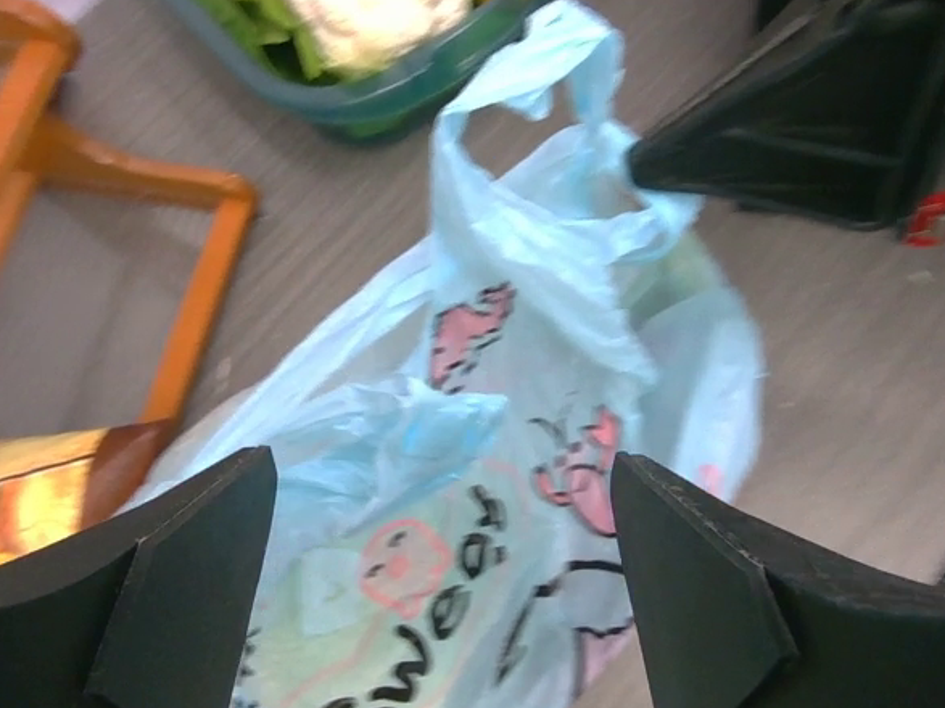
fingertip-to-brown crisp packet at column 24, row 489 lateral offset = 20.6 cm left
forward reach from the fingertips to the brown crisp packet at column 24, row 489 = 9.4 cm
